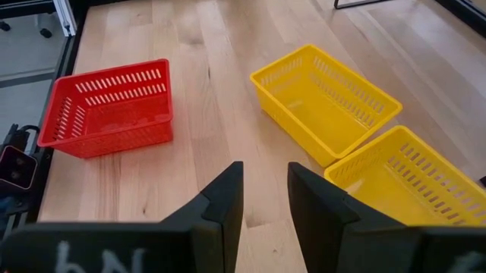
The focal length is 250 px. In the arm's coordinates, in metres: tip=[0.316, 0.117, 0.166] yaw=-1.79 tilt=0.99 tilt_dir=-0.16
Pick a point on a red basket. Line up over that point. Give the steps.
Red basket: pixel (108, 117)
Where the gripper would land: (268, 255)
Gap right in the image ≈ -0.222 m
Gap up in the image ≈ 0.189 m
Image right, in the arm's axes = (cos(yaw), sin(yaw)) = (cos(-1.79), sin(-1.79)) = (-0.217, -0.976)
Image up, in the arm's axes = (-sin(yaw), cos(yaw)) = (0.976, -0.217)
Move = gap right · image right + gap up · image up = -0.222 · (-0.217, -0.976) + 0.189 · (0.976, -0.217) = (0.233, 0.176) m
Goal = tip + move = (0.316, 0.117) + (0.233, 0.176) = (0.549, 0.293) m
Distance to move = √(0.233² + 0.176²) = 0.292 m
Lined up to begin with (within 0.02 m)? 0.292 ≥ 0.02, so no
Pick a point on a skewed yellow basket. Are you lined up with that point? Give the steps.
Skewed yellow basket: pixel (328, 106)
Where the gripper would land: (268, 255)
Gap right in the image ≈ 0.098 m
Gap up in the image ≈ 0.196 m
Image right, in the arm's axes = (cos(yaw), sin(yaw)) = (cos(-1.79), sin(-1.79)) = (-0.217, -0.976)
Image up, in the arm's axes = (-sin(yaw), cos(yaw)) = (0.976, -0.217)
Move = gap right · image right + gap up · image up = 0.098 · (-0.217, -0.976) + 0.196 · (0.976, -0.217) = (0.170, -0.138) m
Goal = tip + move = (0.316, 0.117) + (0.170, -0.138) = (0.486, -0.021) m
Distance to move = √(0.170² + (-0.138)²) = 0.219 m
Lined up (within 0.02 m)? 0.219 ≥ 0.02, so no
